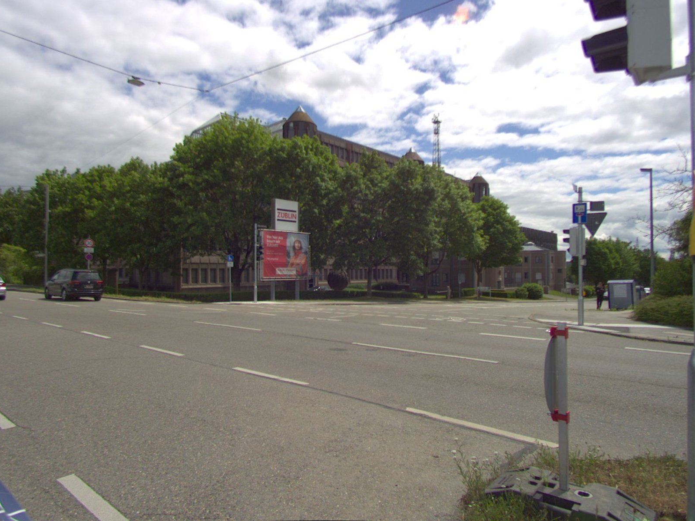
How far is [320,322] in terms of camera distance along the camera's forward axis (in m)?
13.5

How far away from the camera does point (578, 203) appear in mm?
14233

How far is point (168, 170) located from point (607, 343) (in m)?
34.2

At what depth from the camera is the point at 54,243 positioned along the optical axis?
38.1m

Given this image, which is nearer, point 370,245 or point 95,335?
point 95,335

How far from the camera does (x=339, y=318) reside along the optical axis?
14934 millimetres

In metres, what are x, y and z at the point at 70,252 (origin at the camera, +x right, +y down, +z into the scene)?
(-26.32, -0.74, 39.85)

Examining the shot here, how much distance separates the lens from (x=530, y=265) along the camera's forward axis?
213ft

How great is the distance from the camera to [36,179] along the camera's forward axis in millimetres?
44119

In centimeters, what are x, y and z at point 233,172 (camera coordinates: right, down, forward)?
(-849, -642, 3189)

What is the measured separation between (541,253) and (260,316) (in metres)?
71.5

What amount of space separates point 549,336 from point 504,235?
37.1 meters

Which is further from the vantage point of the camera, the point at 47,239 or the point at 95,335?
the point at 47,239

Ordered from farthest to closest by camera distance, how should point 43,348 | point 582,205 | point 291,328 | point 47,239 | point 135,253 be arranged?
1. point 47,239
2. point 135,253
3. point 582,205
4. point 291,328
5. point 43,348

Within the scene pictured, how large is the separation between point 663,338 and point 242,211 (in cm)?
2846

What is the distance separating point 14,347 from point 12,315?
326 inches

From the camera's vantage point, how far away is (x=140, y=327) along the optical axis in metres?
11.4

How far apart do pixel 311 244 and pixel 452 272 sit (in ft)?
91.9

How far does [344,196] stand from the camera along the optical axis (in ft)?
104

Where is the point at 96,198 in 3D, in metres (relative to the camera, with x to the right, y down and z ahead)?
(-23.99, -5.80, 40.20)

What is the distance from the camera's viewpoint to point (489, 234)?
46.5m

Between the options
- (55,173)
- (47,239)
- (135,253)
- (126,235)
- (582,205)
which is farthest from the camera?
(55,173)

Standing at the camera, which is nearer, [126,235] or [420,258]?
[126,235]
